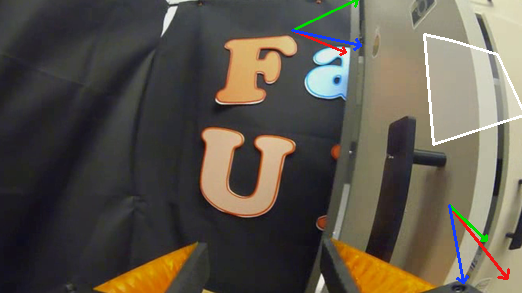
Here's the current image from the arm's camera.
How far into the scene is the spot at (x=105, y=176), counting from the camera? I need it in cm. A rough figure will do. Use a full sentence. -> The spot at (x=105, y=176) lies at roughly 72 cm from the camera.
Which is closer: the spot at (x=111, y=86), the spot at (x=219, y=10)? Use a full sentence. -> Of the spot at (x=111, y=86) and the spot at (x=219, y=10), the camera is closer to the spot at (x=111, y=86).
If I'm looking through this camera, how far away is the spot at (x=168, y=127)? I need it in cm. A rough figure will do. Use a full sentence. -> The distance between the camera and the spot at (x=168, y=127) comes out to 93 cm.
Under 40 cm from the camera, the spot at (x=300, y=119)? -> no
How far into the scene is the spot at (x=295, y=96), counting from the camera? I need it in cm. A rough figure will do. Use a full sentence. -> From the viewpoint of this photo, the spot at (x=295, y=96) is 87 cm away.
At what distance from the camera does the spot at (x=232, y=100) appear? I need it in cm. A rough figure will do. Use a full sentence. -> The estimated depth of the spot at (x=232, y=100) from the camera is 93 cm.
